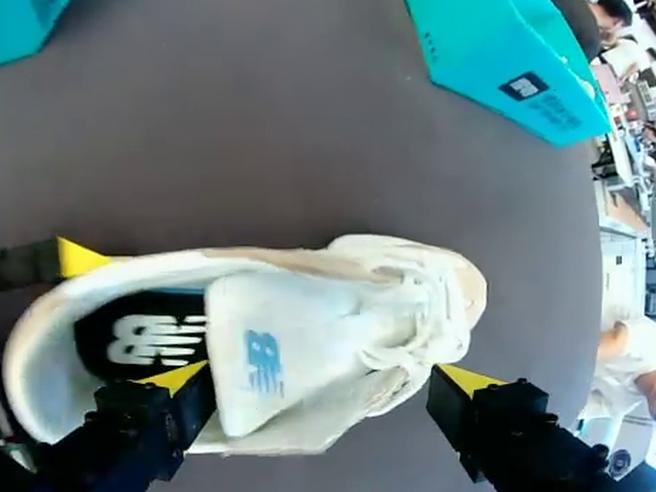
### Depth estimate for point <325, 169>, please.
0.227m.

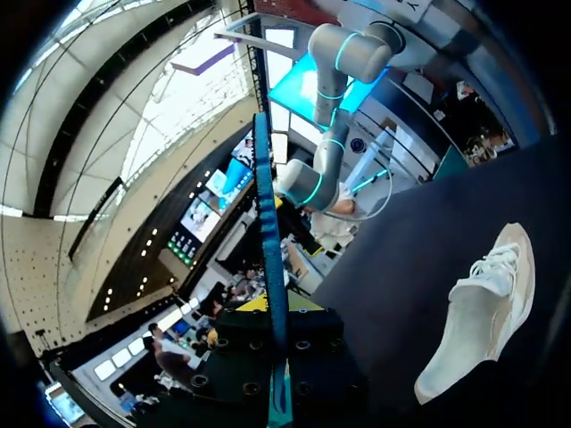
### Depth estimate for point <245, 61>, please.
3.797m.

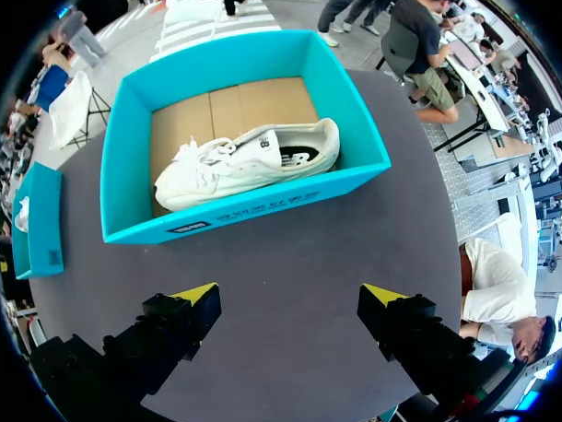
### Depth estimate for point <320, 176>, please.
0.196m.

